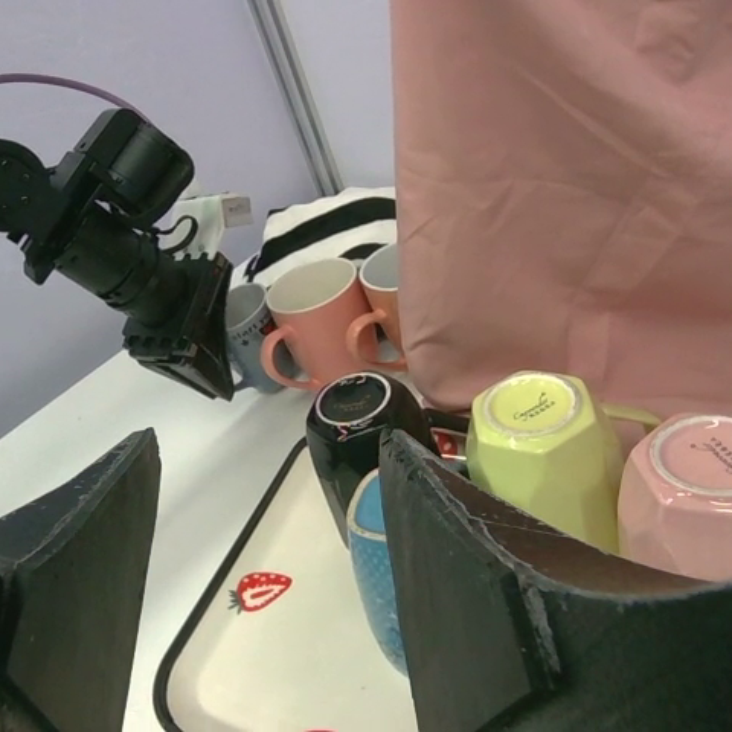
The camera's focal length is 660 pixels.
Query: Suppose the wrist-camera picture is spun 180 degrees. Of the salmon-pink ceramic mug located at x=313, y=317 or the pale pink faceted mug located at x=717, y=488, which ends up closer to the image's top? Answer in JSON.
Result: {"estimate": "the pale pink faceted mug"}
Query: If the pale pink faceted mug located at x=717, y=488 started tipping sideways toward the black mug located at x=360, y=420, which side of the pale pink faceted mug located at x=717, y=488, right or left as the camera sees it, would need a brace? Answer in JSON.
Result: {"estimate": "left"}
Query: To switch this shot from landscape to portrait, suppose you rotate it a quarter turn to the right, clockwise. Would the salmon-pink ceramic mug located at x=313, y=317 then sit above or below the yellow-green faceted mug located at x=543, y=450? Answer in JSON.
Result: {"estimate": "above"}
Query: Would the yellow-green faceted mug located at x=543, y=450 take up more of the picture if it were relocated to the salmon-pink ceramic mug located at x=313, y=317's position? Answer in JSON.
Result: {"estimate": "no"}
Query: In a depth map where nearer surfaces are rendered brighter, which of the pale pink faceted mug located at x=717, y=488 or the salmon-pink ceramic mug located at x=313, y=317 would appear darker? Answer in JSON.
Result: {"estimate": "the salmon-pink ceramic mug"}
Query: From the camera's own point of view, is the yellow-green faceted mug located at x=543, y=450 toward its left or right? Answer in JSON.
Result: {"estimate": "right"}
